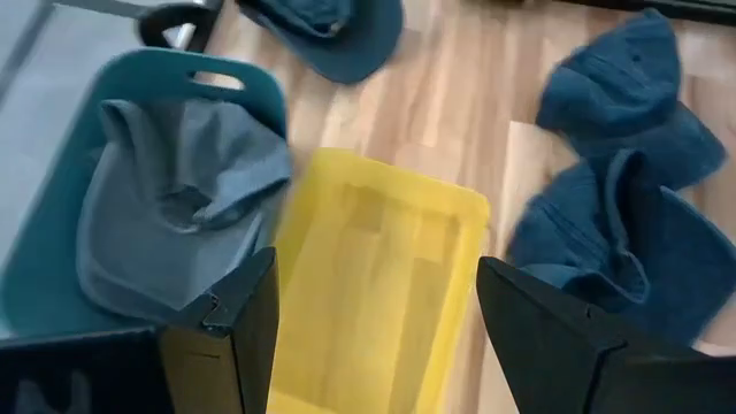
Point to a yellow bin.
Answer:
[368, 276]

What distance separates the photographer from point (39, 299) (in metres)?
0.314

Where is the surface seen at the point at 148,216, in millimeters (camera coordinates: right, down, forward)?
(-222, 7, 369)

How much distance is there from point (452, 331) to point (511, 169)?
20.3cm

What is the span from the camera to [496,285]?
3.83 inches

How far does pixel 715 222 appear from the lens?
426 millimetres

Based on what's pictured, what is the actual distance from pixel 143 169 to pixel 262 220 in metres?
0.127

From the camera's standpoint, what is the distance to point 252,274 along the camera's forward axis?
8.3cm

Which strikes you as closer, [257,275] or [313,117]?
[257,275]

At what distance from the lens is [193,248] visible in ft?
1.245

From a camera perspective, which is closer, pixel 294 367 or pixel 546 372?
pixel 546 372

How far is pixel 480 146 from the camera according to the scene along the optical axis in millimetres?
457

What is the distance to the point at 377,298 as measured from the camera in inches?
15.90

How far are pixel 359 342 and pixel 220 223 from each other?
0.187 metres

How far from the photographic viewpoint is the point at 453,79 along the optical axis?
0.486 m

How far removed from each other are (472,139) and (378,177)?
0.138m

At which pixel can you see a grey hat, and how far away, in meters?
[174,196], 0.376 meters

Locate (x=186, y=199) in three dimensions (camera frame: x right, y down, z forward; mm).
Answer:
(-188, -11, 379)

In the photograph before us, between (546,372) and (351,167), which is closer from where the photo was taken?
(546,372)
